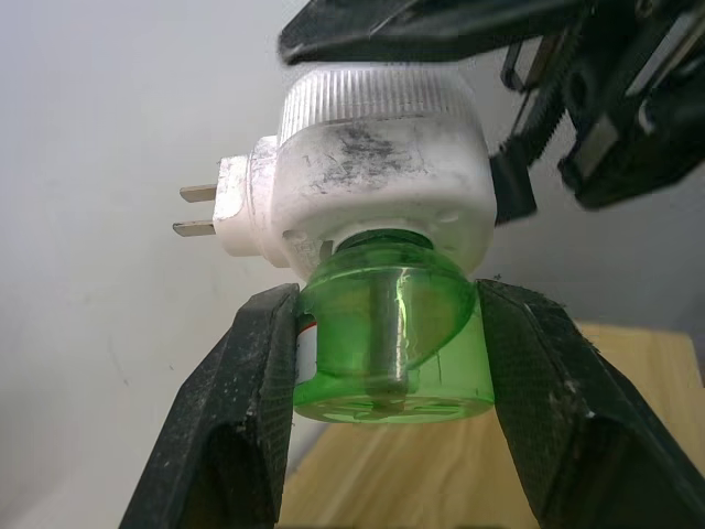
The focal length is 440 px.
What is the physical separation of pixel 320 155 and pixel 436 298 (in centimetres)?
3.8

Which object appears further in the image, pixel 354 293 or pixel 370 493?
pixel 370 493

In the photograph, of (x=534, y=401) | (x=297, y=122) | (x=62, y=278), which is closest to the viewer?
(x=534, y=401)

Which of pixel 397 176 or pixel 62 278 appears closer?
pixel 397 176

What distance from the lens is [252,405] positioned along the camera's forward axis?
61mm

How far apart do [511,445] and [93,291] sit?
10.01 inches

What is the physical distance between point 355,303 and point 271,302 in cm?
1.6

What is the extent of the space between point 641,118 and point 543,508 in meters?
0.084

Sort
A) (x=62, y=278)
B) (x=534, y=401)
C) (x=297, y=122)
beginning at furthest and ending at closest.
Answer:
(x=62, y=278) > (x=297, y=122) > (x=534, y=401)

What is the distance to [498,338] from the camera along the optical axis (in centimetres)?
8.5

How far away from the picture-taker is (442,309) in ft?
0.270

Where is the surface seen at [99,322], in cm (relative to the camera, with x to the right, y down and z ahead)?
(-15.0, 3.9, 26.2)

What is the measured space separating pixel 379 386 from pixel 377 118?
5.4cm

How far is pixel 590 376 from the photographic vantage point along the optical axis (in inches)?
2.48

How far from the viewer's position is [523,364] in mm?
73

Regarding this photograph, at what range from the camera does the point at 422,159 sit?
0.089 metres

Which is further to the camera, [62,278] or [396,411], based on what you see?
[62,278]

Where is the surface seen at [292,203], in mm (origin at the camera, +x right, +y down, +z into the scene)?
(-12, -11, 91)

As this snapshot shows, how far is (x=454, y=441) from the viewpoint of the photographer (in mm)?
341

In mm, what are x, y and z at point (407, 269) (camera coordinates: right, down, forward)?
(11, 2, 82)

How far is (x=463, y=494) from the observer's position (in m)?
0.297

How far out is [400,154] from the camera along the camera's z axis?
3.51 inches
